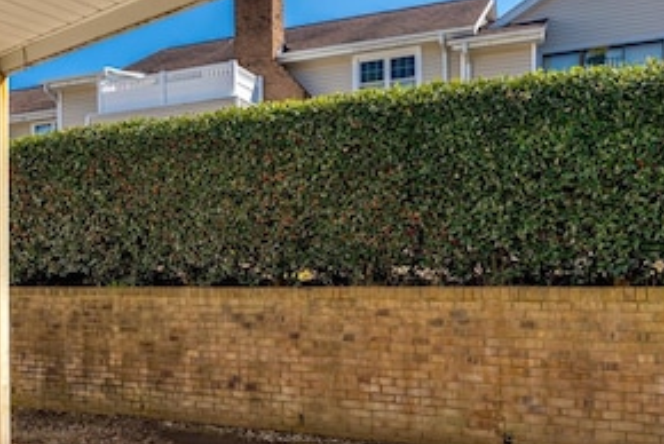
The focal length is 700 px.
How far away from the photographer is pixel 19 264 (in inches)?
333

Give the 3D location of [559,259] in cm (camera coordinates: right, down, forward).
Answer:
(180, 32, 564)

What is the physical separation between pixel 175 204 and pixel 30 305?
7.72 ft

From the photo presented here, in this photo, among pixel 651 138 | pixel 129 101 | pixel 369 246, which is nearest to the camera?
pixel 651 138

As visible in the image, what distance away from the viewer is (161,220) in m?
7.45

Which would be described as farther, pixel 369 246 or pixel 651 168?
pixel 369 246

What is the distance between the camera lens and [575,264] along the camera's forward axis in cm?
564

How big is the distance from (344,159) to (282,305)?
1.49 meters

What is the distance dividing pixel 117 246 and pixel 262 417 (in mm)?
2646

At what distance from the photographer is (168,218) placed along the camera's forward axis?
741 cm

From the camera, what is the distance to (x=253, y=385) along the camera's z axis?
6.67 meters

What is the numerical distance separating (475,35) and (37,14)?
12.9m

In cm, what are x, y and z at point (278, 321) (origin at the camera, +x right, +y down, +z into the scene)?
(-53, 97, 662)

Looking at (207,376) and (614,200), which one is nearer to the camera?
(614,200)

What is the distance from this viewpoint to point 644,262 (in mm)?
5423

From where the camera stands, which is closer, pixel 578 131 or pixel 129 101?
pixel 578 131

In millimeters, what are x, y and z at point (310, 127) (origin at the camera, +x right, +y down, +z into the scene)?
(-218, -860, 6667)

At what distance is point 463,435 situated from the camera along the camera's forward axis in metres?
5.74

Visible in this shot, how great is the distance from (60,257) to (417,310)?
14.8 ft

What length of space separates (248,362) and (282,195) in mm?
1663

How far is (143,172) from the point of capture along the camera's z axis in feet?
25.0

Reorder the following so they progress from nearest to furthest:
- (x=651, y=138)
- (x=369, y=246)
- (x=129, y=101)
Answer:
1. (x=651, y=138)
2. (x=369, y=246)
3. (x=129, y=101)

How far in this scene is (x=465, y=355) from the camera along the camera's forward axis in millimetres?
5803
